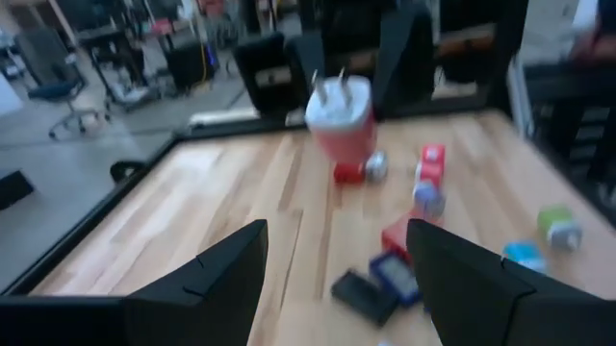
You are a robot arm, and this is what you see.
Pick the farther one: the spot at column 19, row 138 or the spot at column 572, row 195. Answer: The spot at column 19, row 138
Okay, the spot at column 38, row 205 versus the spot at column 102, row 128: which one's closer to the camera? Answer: The spot at column 38, row 205
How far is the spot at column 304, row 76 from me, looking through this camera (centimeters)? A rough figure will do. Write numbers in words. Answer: Twenty centimetres
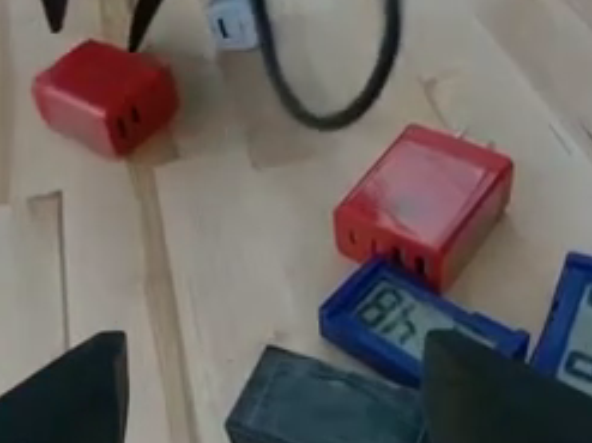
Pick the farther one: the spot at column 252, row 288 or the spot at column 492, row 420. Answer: The spot at column 252, row 288
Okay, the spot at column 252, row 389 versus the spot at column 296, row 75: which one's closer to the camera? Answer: The spot at column 252, row 389
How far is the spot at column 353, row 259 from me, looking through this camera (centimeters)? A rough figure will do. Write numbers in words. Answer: Thirty-one centimetres
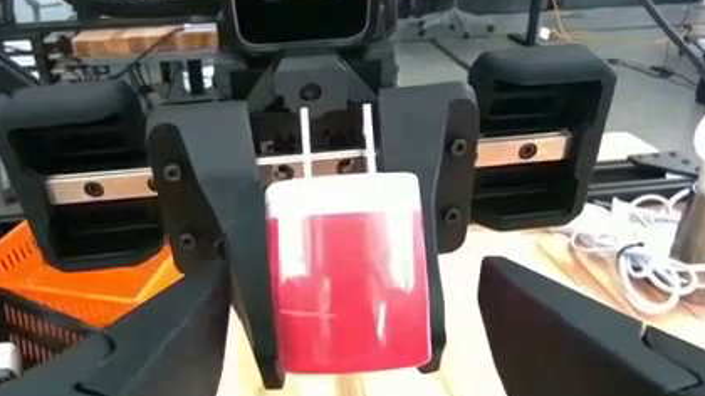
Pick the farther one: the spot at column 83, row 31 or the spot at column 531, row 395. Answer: The spot at column 83, row 31
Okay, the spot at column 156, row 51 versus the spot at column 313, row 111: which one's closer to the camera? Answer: The spot at column 313, row 111
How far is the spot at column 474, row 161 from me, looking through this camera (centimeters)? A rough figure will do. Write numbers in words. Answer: Seventeen centimetres
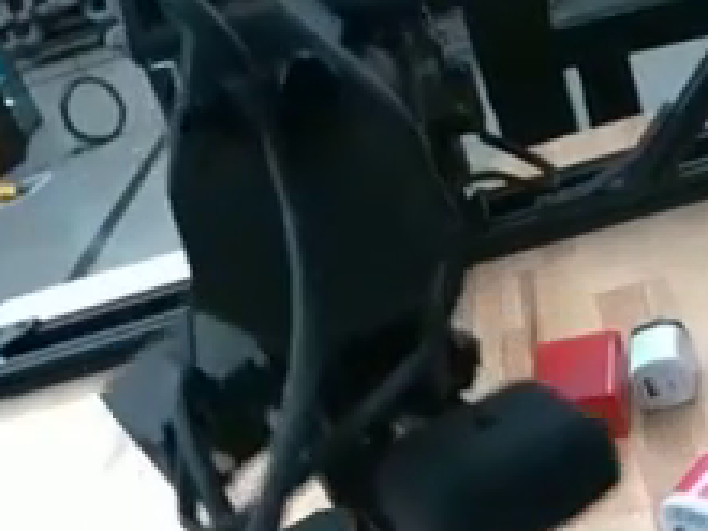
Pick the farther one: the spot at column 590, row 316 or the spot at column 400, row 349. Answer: The spot at column 590, row 316
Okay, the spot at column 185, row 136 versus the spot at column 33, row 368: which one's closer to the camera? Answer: The spot at column 185, row 136
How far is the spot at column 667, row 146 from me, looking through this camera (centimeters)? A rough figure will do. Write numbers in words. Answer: Sixty-six centimetres
